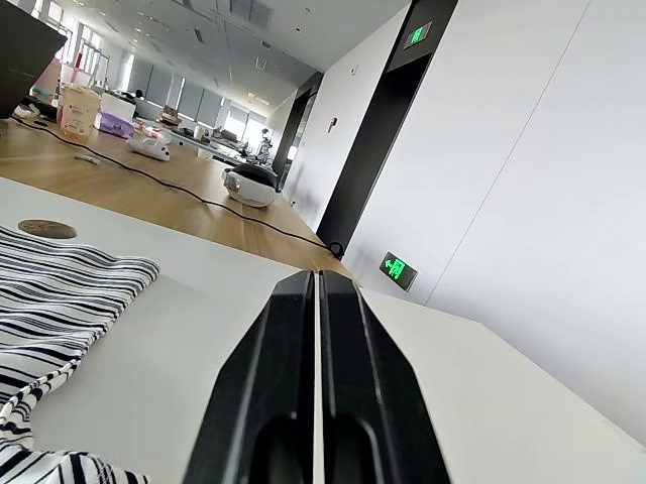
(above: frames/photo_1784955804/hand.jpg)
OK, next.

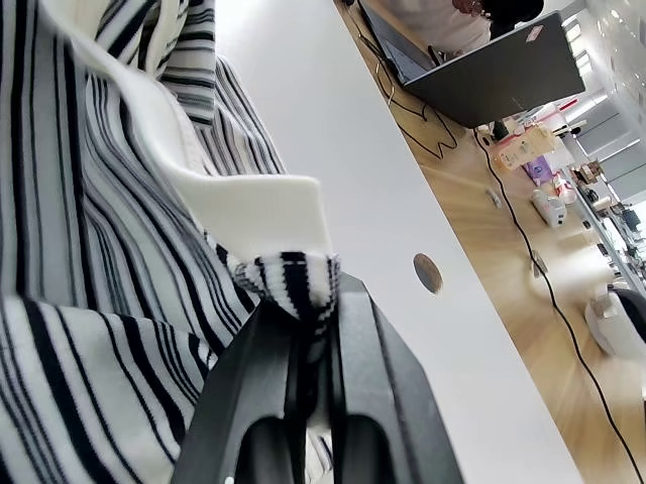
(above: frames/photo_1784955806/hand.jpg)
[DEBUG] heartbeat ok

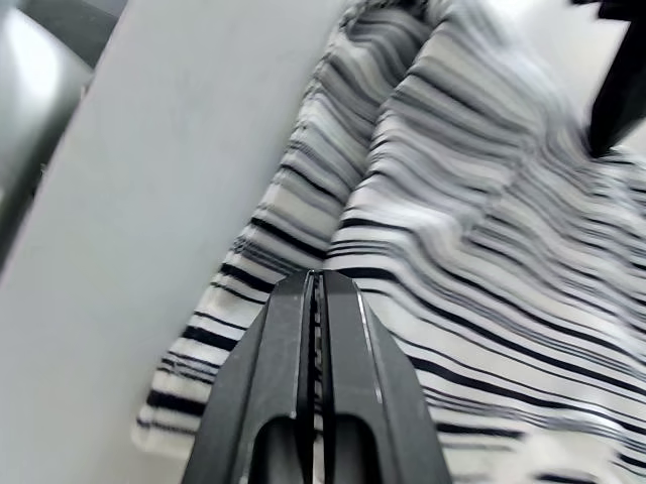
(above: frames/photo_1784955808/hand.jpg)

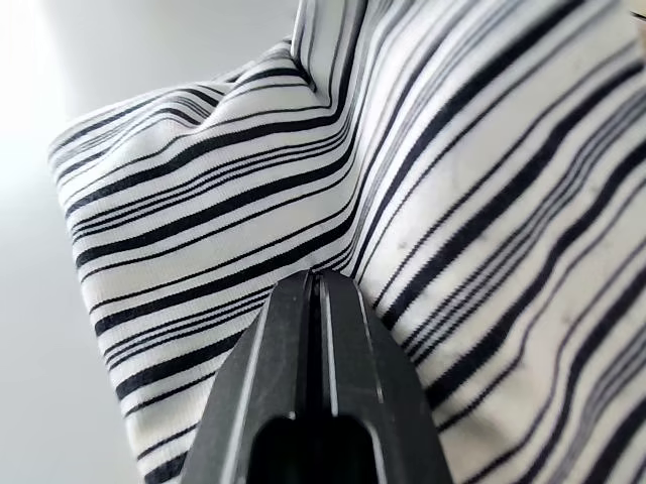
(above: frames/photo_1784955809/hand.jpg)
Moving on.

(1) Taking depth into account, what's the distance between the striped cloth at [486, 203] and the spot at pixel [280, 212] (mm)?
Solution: 63 millimetres.
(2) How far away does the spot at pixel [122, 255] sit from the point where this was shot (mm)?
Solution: 99 millimetres.
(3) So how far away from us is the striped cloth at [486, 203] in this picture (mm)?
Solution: 70 millimetres.
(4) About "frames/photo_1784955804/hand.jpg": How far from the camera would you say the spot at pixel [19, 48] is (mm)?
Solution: 570 millimetres.
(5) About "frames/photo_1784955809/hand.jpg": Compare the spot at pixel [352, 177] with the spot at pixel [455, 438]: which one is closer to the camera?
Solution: The spot at pixel [455, 438].
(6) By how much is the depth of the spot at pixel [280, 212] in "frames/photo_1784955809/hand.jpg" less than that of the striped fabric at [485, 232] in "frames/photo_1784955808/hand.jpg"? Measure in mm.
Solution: 32 millimetres.
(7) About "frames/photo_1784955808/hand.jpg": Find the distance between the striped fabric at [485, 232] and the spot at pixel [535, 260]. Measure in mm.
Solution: 37 millimetres.
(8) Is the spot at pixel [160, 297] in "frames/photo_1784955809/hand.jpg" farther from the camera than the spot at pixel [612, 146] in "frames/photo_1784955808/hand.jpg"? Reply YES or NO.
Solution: NO.
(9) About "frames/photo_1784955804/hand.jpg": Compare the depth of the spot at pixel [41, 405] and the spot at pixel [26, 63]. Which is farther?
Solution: The spot at pixel [26, 63].
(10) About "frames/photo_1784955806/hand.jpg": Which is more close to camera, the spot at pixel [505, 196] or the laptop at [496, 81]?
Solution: The laptop at [496, 81].
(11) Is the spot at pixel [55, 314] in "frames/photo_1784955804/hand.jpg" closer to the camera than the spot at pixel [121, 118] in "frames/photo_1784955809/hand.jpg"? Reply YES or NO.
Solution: NO.
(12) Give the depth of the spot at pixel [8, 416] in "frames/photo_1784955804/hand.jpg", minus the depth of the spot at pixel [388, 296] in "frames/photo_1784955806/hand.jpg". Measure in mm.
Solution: -140 millimetres.
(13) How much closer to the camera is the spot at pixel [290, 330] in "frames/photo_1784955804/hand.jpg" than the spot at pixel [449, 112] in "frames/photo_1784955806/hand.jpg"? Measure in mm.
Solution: 626 millimetres.
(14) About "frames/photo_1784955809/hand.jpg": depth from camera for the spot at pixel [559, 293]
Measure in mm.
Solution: 70 millimetres.
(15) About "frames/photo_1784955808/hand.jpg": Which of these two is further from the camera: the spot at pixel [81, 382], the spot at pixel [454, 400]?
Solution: The spot at pixel [454, 400].
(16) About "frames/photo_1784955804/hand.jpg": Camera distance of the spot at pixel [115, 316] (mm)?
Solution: 235 millimetres.
